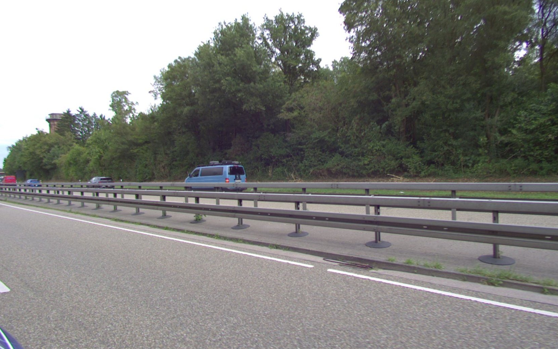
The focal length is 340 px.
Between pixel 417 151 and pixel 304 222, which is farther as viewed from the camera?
pixel 417 151

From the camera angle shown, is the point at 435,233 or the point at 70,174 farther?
the point at 70,174

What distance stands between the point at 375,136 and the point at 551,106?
34.4 feet

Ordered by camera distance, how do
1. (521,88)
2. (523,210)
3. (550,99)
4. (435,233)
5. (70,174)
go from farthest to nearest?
(70,174)
(521,88)
(550,99)
(435,233)
(523,210)

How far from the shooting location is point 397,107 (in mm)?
24673

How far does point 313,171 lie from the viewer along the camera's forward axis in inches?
1139

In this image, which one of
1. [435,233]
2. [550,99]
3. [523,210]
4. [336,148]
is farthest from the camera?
[336,148]

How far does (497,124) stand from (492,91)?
2394 millimetres

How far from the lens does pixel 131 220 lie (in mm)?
11933

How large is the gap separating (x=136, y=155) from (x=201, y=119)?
53.8ft

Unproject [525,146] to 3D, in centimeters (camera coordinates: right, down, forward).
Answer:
(1425, -159, 1969)

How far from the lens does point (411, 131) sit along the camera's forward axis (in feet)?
93.9

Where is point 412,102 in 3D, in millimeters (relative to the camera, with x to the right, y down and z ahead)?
(10765, -5694, 27439)

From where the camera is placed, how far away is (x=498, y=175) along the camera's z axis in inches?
811

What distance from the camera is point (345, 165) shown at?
2704cm

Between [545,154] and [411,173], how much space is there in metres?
7.66

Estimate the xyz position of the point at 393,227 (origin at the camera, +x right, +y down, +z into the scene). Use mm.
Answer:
(2093, 937, 6189)

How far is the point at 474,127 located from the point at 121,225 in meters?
24.4

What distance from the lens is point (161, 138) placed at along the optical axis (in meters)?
47.4

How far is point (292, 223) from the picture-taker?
754cm

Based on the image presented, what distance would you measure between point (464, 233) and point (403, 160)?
64.8ft

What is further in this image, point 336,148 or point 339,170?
point 336,148

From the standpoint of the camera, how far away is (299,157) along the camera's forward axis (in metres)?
31.8
